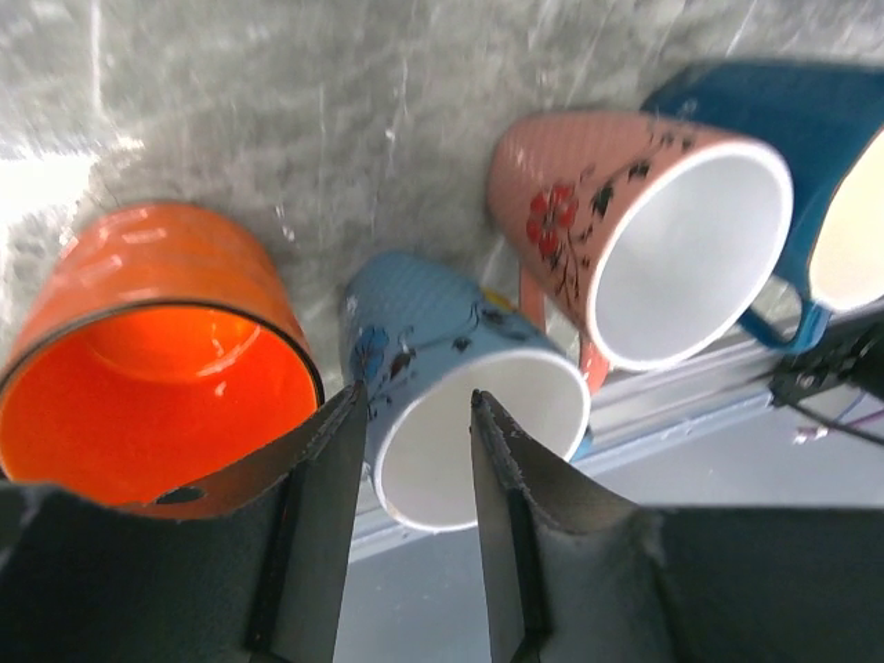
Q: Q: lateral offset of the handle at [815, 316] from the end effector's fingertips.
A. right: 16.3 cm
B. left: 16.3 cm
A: A. right: 16.3 cm
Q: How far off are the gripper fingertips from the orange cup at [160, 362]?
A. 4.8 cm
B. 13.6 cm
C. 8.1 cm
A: B. 13.6 cm
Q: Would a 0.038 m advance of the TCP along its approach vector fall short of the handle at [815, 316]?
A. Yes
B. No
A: A. Yes
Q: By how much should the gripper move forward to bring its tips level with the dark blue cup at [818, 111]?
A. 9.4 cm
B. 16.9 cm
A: A. 9.4 cm
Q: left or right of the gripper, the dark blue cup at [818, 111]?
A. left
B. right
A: B. right
